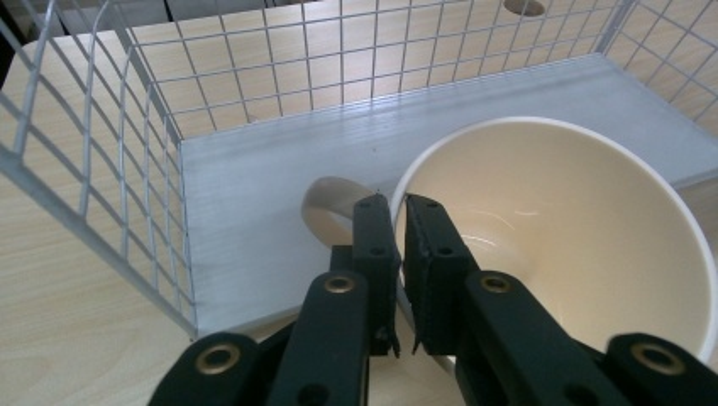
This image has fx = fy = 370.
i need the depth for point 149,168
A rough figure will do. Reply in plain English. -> It's about 274 millimeters away.
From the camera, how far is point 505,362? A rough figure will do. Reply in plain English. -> Close to 55 millimeters.
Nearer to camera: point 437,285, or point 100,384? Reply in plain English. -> Point 437,285.
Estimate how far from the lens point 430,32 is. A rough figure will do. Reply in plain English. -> The camera is 390 millimeters from point 430,32.
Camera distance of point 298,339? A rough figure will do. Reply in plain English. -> Roughly 58 millimeters.
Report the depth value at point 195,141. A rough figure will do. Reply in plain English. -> That's 269 millimeters.
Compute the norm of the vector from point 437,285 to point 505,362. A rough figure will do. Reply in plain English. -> About 25 millimeters, straight-line.
